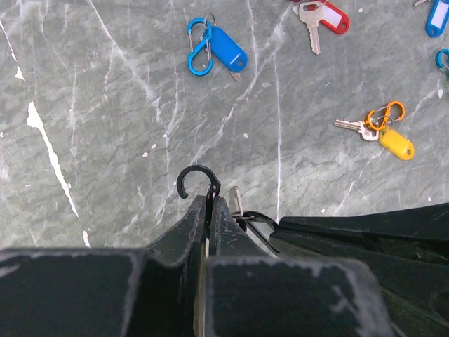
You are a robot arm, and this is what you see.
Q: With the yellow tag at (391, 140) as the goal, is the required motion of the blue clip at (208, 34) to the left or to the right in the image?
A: right
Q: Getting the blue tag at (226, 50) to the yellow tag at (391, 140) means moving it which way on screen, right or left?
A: right
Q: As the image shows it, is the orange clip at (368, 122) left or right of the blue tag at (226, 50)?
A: right
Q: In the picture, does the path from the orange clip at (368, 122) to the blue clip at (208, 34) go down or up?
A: up
